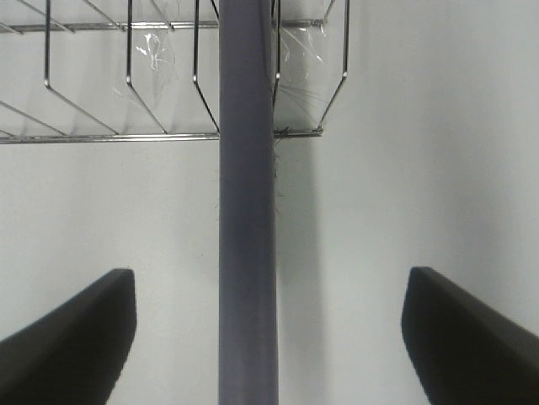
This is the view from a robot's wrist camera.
In the direction the gripper is pointing, how far off is the brush seen at x=247, y=253, in cm? Return JSON. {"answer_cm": 8.0}
